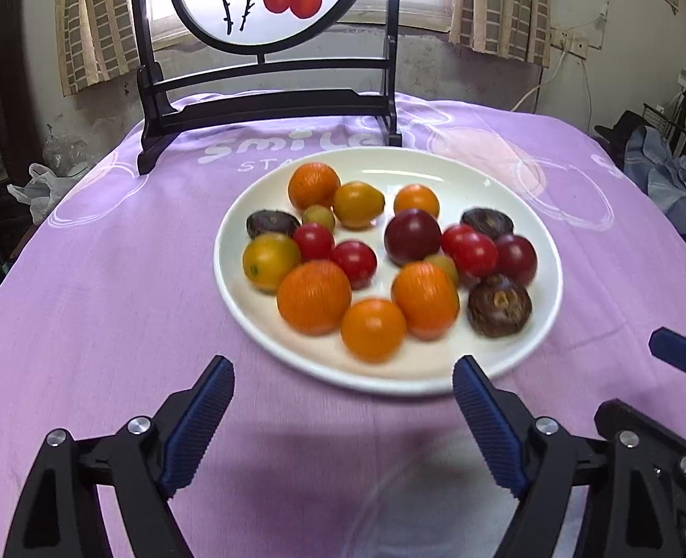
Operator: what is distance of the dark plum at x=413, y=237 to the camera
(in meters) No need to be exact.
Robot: 0.21 m
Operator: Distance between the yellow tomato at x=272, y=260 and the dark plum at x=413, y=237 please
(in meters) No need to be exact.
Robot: 0.09 m
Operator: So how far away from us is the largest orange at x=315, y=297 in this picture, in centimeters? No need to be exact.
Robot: 17 cm
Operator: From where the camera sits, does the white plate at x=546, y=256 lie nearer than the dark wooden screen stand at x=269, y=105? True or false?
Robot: true
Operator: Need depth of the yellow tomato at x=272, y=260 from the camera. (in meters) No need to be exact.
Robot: 0.19 m
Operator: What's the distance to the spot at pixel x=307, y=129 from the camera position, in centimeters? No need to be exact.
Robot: 41 cm
